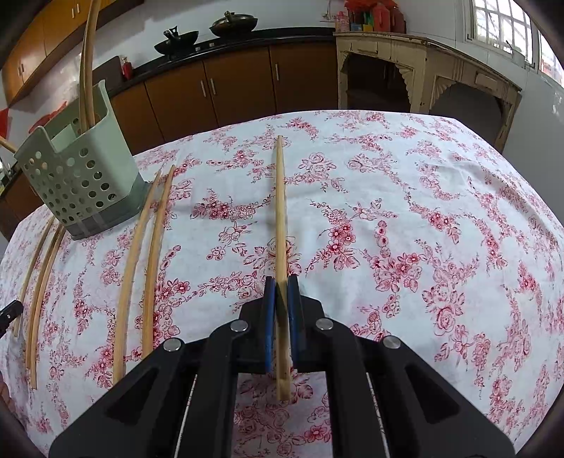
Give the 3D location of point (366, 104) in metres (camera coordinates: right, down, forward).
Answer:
(0.409, -0.608, 0.875)

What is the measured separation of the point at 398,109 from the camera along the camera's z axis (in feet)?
2.843

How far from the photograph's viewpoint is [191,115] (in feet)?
3.691

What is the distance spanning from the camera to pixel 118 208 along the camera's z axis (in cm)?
17.9

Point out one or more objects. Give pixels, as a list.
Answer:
- grey-green perforated utensil holder (81, 176)

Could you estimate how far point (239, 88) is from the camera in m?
1.074

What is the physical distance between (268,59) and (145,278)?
1.299 metres

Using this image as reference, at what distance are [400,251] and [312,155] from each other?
0.140 metres

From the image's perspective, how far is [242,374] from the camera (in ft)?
0.316

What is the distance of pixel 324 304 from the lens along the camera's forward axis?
120mm

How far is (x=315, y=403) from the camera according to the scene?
3.29 inches

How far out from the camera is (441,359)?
0.277 feet

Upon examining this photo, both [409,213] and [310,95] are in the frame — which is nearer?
[409,213]

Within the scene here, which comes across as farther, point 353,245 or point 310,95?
point 310,95

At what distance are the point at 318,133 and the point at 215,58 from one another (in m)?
1.123

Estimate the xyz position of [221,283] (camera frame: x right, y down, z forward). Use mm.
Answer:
(-39, 35, 135)

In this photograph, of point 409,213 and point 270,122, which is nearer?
point 409,213

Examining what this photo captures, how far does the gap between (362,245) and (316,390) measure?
99mm
